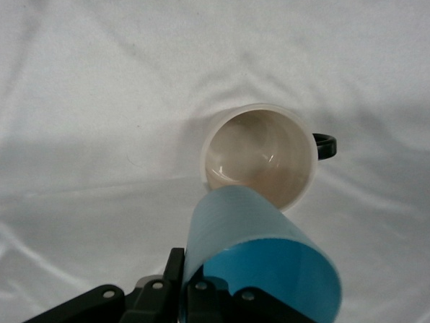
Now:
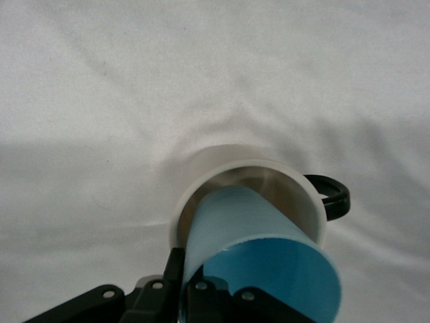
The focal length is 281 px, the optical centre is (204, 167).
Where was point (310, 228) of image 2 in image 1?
[303, 170]
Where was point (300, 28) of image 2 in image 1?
[293, 9]
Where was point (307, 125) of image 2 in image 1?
[301, 91]
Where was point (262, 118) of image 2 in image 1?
[264, 86]
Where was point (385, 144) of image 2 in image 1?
[368, 106]
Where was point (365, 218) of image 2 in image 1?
[352, 169]
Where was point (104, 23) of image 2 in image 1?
[132, 12]
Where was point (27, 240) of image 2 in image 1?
[76, 193]
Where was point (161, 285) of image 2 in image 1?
on the gripper
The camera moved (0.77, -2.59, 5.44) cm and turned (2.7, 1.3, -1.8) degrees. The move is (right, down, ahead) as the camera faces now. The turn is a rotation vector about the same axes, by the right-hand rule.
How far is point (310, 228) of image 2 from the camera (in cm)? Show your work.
Match in image 1: (303, 170)
Lens distortion: small
Corrected for the turn = (303, 170) rotated by (-2.7, -1.3, 1.8) degrees = (296, 186)
Shift in y = 186 - 228 = -42 px
Pixels from centre = 186 - 167 = 19 px
Depth = (focal length * move down - pixels from centre * move ahead) / shift = (281 * (-2.59) - 19 * 5.44) / (-42) = (-727.79 - 103.36) / (-42) = -831.15 / (-42) = 19.8 cm
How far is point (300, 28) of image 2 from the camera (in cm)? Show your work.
Match in image 1: (293, 9)
Lens distortion: small
Corrected for the turn = (293, 9) rotated by (-2.7, -1.3, 1.8) degrees = (289, 30)
Shift in x = 289 - 300 = -11 px
Pixels from centre = 289 - 204 = 85 px
Depth = (focal length * move right - pixels from centre * move ahead) / shift = (281 * 0.77 - 85 * 5.44) / (-11) = (216.37 - 462.4) / (-11) = -246.03 / (-11) = 22.4 cm
